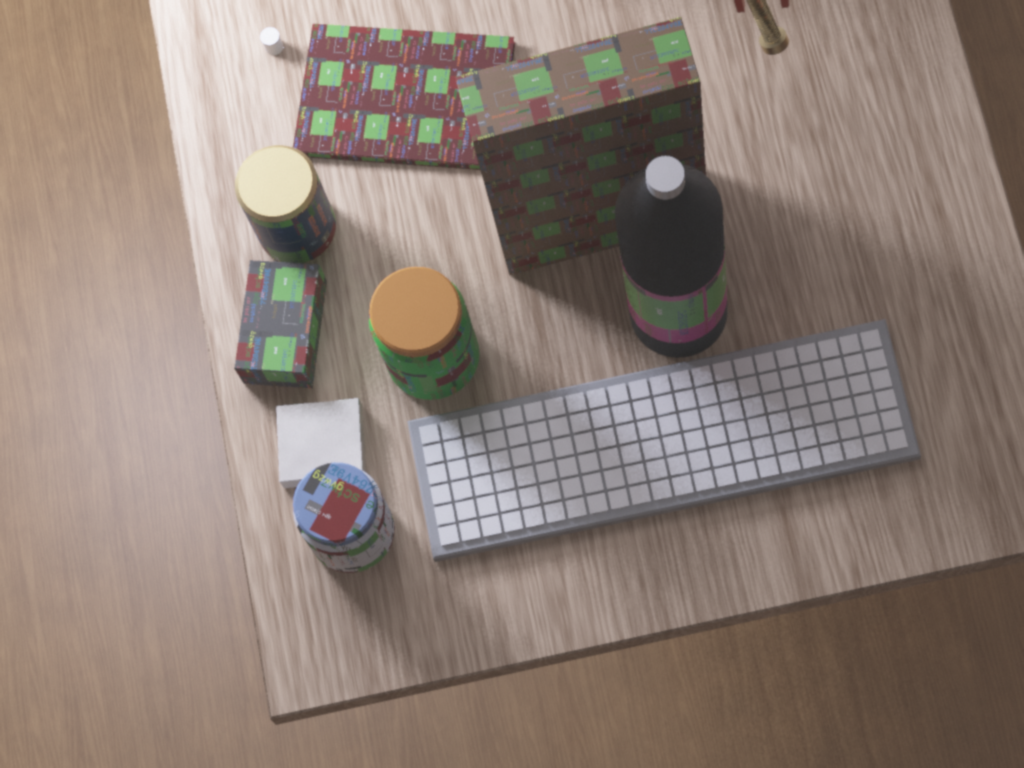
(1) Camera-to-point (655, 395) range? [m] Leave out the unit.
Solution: 2.20
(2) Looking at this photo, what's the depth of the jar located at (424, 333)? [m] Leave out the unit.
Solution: 2.12
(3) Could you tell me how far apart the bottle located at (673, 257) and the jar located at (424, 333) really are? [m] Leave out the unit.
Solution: 0.24
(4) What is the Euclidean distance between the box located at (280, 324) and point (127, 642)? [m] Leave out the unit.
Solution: 0.85
